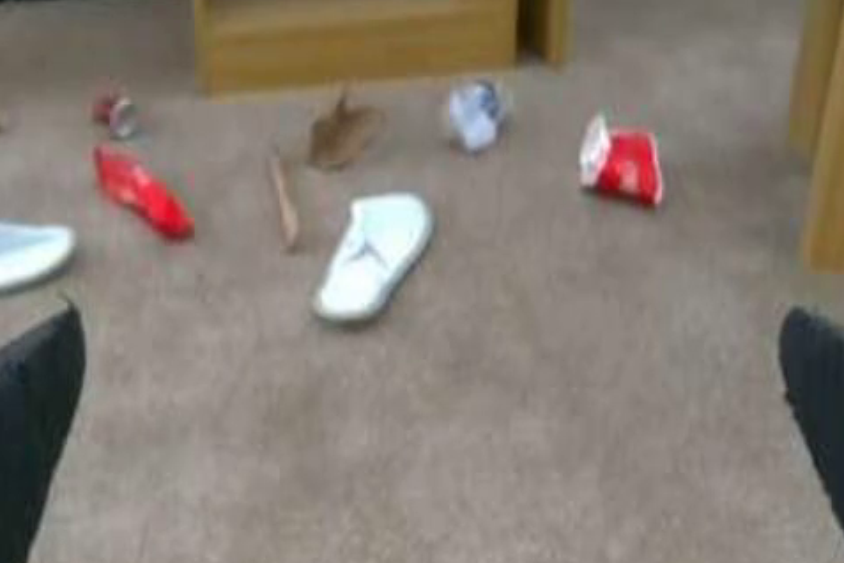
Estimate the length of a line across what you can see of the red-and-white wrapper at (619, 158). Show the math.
True size ≈ 11.2 cm
Edge pixels: (582, 149), (661, 170)
Size in pixels = sqrt((661 - 582)^2 + (170 - 149)^2) = 82 px
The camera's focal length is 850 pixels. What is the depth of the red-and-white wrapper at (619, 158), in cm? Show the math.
Distance from the camera = focal length * true size / size in pixels = 850 * 11.2 / 82 = 116.1 cm
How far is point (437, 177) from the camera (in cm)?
126.8
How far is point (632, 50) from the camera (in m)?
1.65
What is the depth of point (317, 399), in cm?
89.8
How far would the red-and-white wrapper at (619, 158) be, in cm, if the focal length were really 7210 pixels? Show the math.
Distance from the camera = focal length * true size / size in pixels = 7210 * 11.2 / 82 = 984.8 cm
